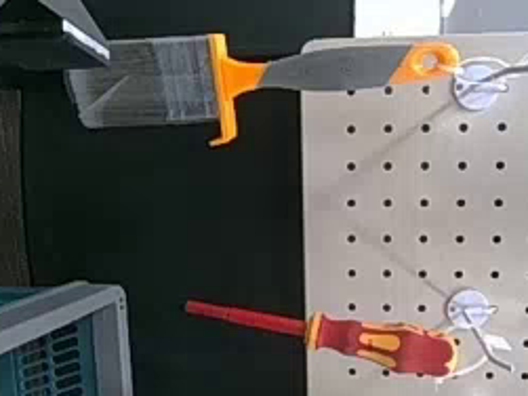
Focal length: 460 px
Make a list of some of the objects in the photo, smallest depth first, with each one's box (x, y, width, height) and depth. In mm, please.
1. orange and gray paintbrush: [67, 34, 394, 111]; 265 mm
2. red screwdriver: [185, 301, 271, 76]; 290 mm
3. white hook: [446, 289, 67, 88]; 371 mm

